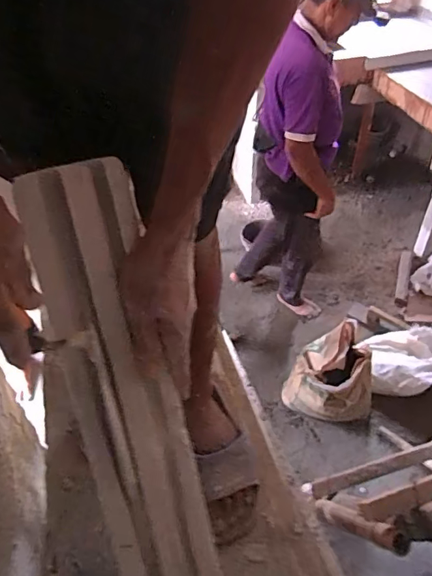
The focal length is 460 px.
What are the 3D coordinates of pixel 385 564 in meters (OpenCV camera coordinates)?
(0.598, 0.953, 1.774)

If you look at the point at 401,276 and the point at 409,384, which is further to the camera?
the point at 401,276

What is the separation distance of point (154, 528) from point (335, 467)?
5.342 feet

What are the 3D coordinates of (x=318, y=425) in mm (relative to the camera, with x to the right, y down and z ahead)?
(446, 581, 2108)

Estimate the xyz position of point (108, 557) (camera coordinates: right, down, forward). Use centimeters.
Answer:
(-16.5, 40.4, 75.9)

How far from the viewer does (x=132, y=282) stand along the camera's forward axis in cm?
41.2

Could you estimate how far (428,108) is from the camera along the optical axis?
2.520 m

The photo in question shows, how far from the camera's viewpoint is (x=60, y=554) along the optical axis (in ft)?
2.517

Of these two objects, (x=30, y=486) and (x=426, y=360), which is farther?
(x=426, y=360)

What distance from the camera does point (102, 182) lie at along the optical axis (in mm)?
393

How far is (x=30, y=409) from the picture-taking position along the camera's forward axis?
7.216 feet

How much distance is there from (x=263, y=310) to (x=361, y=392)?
2.603 ft

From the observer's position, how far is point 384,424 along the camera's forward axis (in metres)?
2.123

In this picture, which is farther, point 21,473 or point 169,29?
point 21,473

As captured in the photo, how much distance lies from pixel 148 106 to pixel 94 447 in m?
0.328

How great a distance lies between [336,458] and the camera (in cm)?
200.9

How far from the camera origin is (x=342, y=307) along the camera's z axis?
2.529 m

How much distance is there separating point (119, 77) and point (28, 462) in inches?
65.83

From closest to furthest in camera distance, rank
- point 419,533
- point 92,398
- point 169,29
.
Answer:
point 169,29
point 92,398
point 419,533

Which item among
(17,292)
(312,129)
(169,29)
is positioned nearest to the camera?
(17,292)

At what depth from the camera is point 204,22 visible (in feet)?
1.053

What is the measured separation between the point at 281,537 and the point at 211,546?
0.861ft

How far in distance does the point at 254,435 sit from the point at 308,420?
54.12 inches
